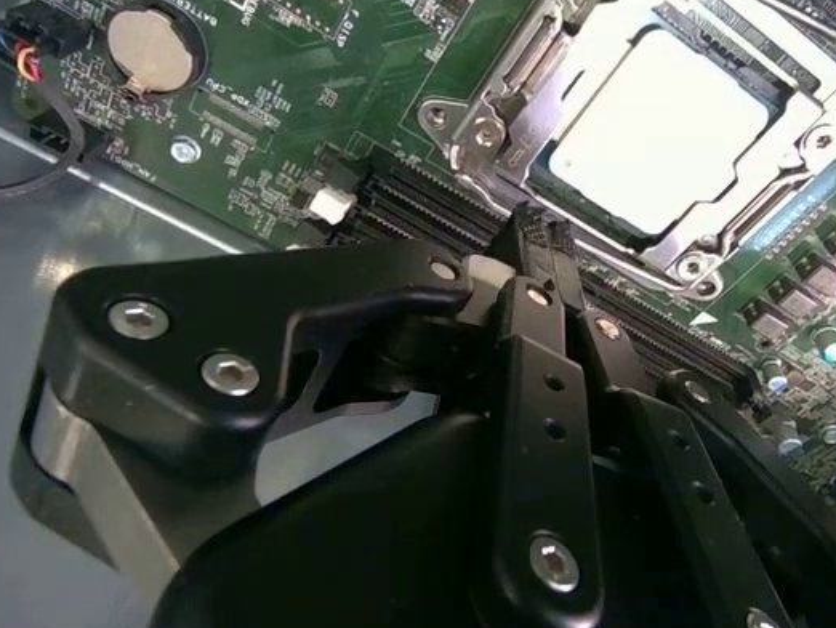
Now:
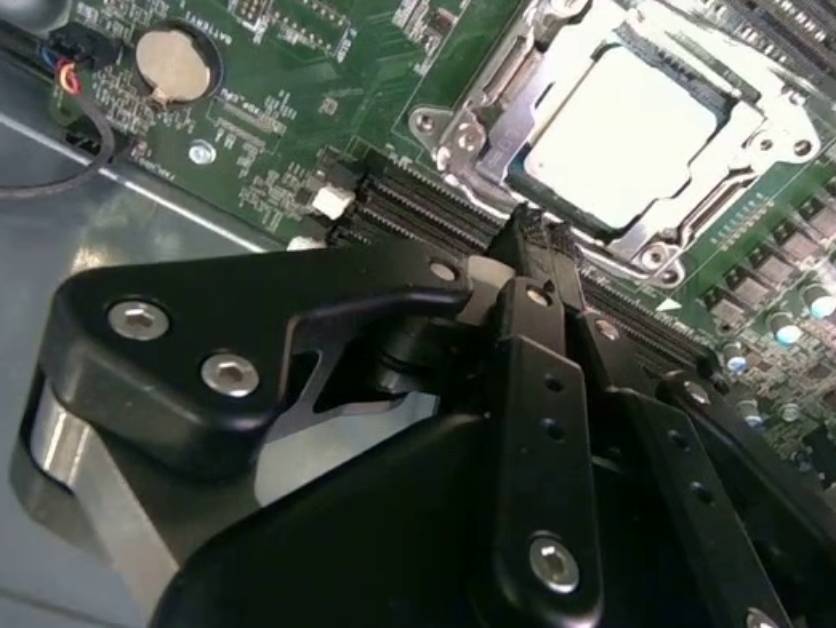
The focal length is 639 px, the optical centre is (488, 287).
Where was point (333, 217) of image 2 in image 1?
[333, 222]
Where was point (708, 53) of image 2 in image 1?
[762, 35]
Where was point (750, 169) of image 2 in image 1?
[803, 168]
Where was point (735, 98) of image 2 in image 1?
[791, 88]
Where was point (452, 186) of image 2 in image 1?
[466, 188]
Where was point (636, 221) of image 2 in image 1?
[673, 227]
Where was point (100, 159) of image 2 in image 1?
[68, 157]
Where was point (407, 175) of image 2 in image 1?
[416, 175]
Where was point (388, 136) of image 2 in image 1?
[395, 132]
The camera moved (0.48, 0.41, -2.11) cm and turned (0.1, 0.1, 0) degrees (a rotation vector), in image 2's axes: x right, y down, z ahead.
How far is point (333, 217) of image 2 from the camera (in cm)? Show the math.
Same point in image 1: (333, 222)
Lens distortion: small
With the camera's turn undone = (333, 222) rotated by (-0.1, -0.1, 0) degrees = (332, 223)
Disparity in y = 223 - 217 = 6 px, too small to triangulate
Depth by eye: about 18.4 cm
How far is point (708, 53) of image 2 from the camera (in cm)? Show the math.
Same point in image 1: (762, 35)
Lens distortion: small
With the camera's turn undone = (762, 35) rotated by (-0.1, -0.1, 0) degrees = (760, 36)
Disparity in x = 760 - 708 = 52 px
Pixels from centre = 760 - 488 = 272 px
Depth = (focal length * move right - pixels from centre * move ahead) / disparity = (639 * 0.48 - 272 * (-2.11)) / 52 = (306.72 - (-573.92)) / 52 = 880.64 / 52 = 16.9 cm
